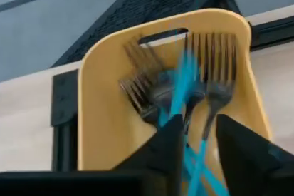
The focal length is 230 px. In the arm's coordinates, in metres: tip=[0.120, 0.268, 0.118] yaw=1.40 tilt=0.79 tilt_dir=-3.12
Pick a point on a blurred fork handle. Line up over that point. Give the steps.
Blurred fork handle: at (178, 107)
Going straight down, the gripper lands at: (215, 156)
Offset right in the image ≈ -0.031 m
Offset up in the image ≈ 0.042 m
Image right, in the arm's axes = (cos(yaw), sin(yaw)) = (cos(1.40), sin(1.40)) = (0.170, 0.985)
Image up, in the arm's axes = (-sin(yaw), cos(yaw)) = (-0.985, 0.170)
Move = offset right · image right + offset up · image up = -0.031 · (0.170, 0.985) + 0.042 · (-0.985, 0.170) = (-0.047, -0.023) m
Target = tip + move = (0.120, 0.268) + (-0.047, -0.023) = (0.073, 0.245) m
Length of the move = √((-0.047)² + (-0.023)²) = 0.052 m
Lined up already (within 0.02 m)? 0.052 ≥ 0.02, so no
